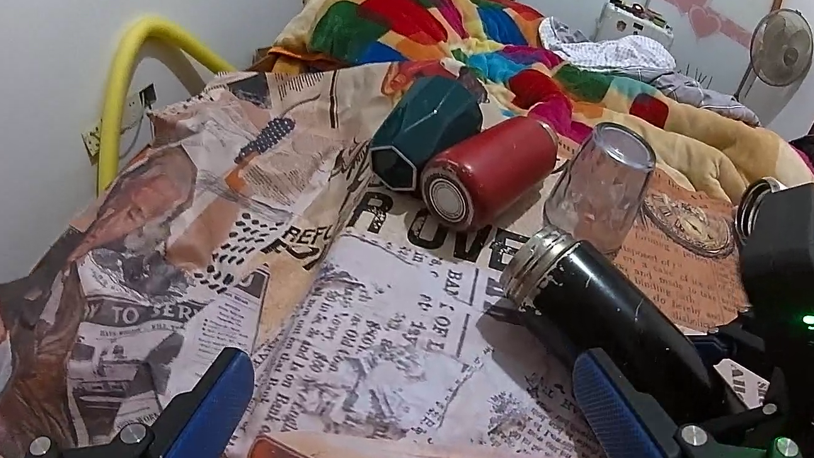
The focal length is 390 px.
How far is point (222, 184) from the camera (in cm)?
38.6
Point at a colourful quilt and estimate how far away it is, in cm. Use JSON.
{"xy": [375, 11], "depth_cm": 62.5}
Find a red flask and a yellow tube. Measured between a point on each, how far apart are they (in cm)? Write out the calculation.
Red flask: at (476, 179), depth: about 24.5 cm
Yellow tube: at (147, 28), depth: about 81.9 cm
Offset across the image: about 102.5 cm
Depth offset = 81.9 - 24.5 = 57.4 cm
Distance = sqrt(offset across the image^2 + depth offset^2) = sqrt(102.5^2 + 57.4^2) = 117.5 cm
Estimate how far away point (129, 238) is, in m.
0.301
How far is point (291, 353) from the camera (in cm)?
21.1
